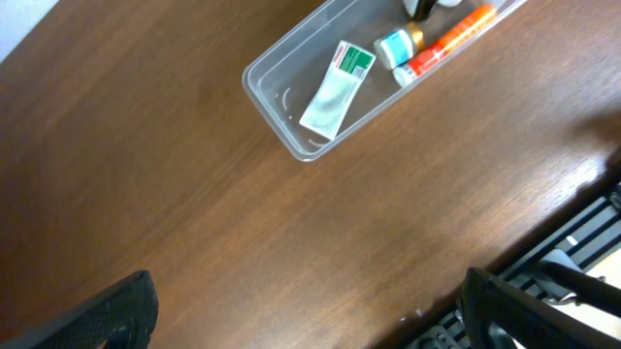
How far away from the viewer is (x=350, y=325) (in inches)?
17.23

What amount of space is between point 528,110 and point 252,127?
373 mm

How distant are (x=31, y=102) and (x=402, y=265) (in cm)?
63.6

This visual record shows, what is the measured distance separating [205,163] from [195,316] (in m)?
0.230

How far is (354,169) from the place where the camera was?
439 mm

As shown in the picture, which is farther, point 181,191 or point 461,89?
point 181,191

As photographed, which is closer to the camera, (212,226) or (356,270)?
(356,270)

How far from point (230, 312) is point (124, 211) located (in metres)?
0.226

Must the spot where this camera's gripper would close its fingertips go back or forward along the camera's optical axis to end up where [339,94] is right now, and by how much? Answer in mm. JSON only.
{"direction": "forward", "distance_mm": 315}

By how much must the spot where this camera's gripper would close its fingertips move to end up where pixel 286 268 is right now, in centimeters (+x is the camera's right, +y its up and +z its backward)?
(-3.4, -9.9, -35.6)

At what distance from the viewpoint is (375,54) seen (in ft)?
1.422

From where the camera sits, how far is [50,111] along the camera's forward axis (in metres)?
0.506

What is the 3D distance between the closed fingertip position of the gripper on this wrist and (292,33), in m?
0.318

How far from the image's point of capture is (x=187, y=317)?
471mm

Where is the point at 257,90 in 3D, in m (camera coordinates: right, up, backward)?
(-0.063, 0.100, -0.370)

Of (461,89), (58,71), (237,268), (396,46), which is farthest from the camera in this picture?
(58,71)

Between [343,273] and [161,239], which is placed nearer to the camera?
[343,273]

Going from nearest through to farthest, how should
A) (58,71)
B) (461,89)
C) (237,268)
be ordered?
(461,89)
(237,268)
(58,71)

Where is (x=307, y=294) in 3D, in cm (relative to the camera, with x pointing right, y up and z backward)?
(-0.6, -16.9, -44.7)

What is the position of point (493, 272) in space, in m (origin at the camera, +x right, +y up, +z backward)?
(0.241, -0.129, -0.413)

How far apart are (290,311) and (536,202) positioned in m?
0.363

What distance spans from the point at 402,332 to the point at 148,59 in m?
0.546

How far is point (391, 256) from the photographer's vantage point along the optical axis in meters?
0.431

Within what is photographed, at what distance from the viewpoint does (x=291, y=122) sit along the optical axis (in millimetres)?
451

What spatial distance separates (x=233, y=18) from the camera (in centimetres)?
46.3

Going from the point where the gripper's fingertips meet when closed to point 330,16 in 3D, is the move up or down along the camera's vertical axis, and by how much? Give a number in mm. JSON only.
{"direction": "up", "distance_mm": 219}

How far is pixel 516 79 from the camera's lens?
41.0cm
